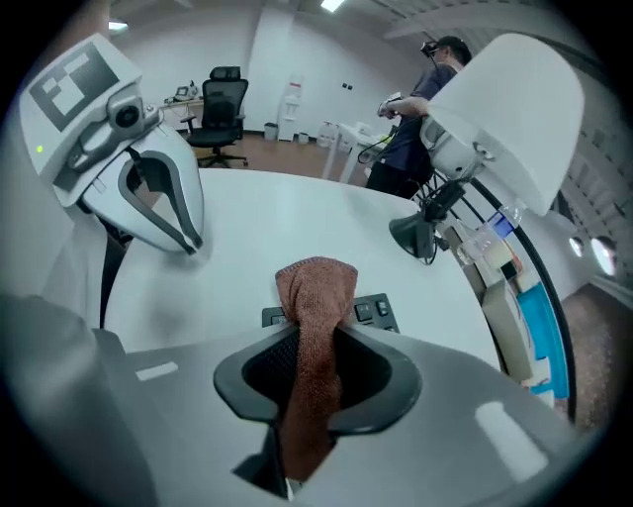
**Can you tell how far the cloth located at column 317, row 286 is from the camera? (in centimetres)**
11.6

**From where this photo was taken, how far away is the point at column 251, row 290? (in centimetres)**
14.0

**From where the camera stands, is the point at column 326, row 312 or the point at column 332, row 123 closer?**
point at column 326, row 312

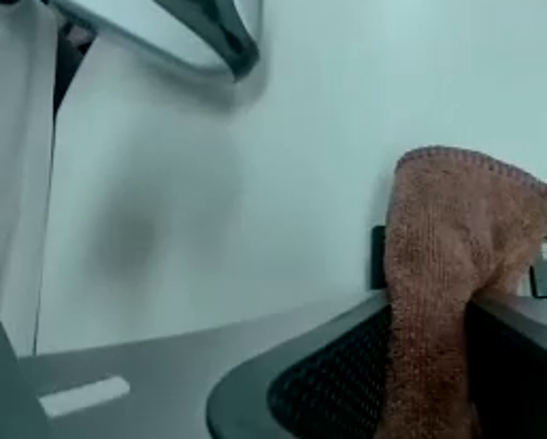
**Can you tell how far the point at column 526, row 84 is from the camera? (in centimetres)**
13.6

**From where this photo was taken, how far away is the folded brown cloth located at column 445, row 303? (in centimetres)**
9.5

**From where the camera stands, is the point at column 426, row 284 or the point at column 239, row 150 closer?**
point at column 426, row 284

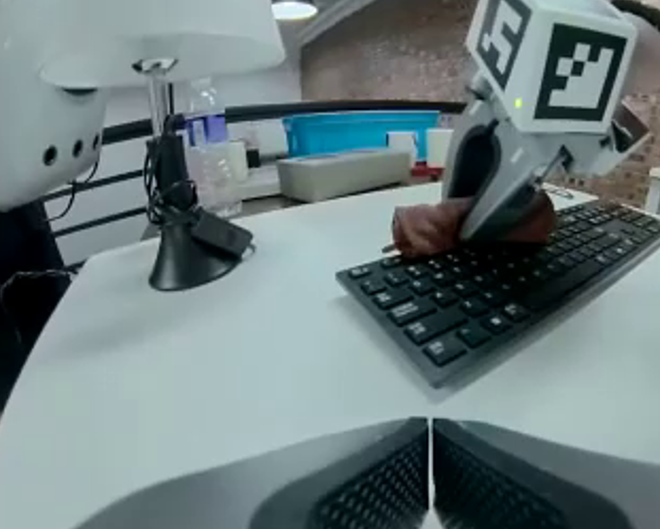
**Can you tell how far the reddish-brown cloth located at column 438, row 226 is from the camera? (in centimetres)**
24.2

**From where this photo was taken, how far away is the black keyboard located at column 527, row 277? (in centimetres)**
20.9

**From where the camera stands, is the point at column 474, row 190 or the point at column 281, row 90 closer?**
point at column 474, row 190

